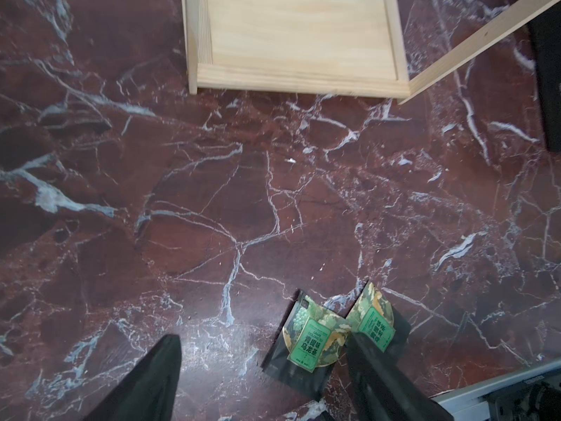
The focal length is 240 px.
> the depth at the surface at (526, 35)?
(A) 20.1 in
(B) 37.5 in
(A)
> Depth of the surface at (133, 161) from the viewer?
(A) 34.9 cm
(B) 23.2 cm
(B)
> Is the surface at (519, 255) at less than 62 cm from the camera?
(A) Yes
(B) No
(A)
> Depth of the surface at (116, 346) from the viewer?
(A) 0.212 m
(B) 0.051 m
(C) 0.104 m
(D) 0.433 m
(A)
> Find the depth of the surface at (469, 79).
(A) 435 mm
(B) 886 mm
(A)
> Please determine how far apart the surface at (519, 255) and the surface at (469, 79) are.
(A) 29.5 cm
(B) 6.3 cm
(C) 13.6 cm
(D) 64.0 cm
(A)
